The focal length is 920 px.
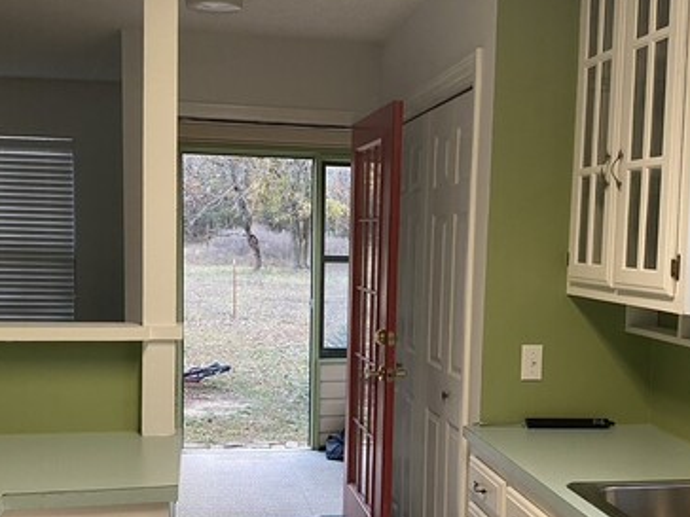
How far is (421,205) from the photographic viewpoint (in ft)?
12.5

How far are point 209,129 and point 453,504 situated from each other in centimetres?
240

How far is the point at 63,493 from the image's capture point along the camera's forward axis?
6.80 ft

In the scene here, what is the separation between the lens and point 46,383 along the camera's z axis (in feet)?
8.76

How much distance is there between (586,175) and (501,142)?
0.92 feet

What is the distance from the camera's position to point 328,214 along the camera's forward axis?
6329 mm

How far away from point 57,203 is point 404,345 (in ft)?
9.23

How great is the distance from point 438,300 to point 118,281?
297cm

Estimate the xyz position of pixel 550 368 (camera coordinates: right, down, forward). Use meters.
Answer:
(0.66, 0.35, 2.91)

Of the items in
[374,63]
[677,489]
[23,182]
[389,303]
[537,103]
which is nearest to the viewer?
[677,489]

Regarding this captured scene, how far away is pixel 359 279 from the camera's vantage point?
441cm

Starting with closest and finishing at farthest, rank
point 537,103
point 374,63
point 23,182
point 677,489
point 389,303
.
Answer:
point 677,489 < point 537,103 < point 389,303 < point 374,63 < point 23,182

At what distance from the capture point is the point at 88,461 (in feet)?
7.71

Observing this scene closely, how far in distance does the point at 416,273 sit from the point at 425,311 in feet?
0.82

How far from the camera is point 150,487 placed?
2.13m

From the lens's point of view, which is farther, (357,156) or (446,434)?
(357,156)

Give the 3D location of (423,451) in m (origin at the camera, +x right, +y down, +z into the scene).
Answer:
(0.32, 0.78, 3.69)

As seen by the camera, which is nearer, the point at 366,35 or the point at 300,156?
the point at 366,35

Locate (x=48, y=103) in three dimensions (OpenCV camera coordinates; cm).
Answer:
(-180, -94, 575)

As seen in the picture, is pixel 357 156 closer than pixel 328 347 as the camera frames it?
Yes

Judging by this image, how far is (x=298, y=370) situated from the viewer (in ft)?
22.8

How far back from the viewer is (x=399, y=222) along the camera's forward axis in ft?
12.2

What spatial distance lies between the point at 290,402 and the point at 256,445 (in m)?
0.56
